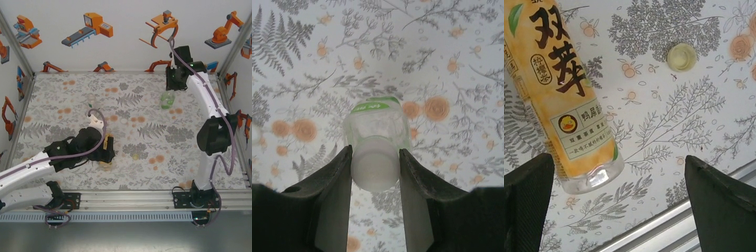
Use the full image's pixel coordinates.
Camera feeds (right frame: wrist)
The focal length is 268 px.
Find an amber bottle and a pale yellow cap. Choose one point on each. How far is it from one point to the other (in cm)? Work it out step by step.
Amber bottle: at (553, 78), depth ≈ 20.9 cm
Pale yellow cap: at (682, 57), depth ≈ 29.8 cm
Offset across the image ≈ 12.9 cm
Depth offset = 29.8 − 20.9 = 8.9 cm
Distance = √(offset across the image² + depth offset²) = √(12.9² + 8.9²) = 15.7 cm
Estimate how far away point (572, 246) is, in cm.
29.0
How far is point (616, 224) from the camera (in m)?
0.30
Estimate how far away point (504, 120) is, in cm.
26.2
